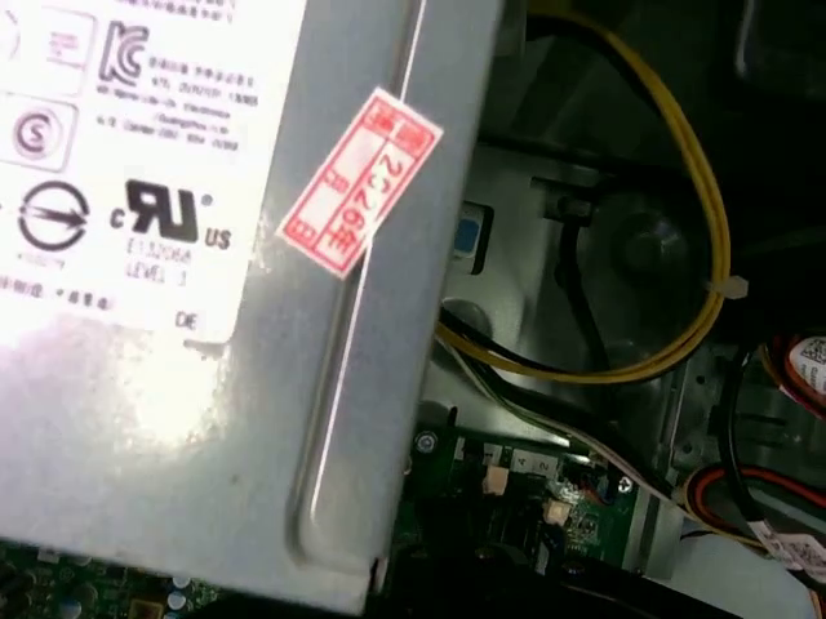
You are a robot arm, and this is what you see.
Straight-line distance, the red-and-white sticker near column 363, row 181 to the grey sheet-metal power supply near column 363, row 427: 20 millimetres.
Based on the photo, the length of the red-and-white sticker near column 363, row 181 is estimated at 15 millimetres.
The distance from the camera to the grey sheet-metal power supply near column 363, row 427 is 42 millimetres.
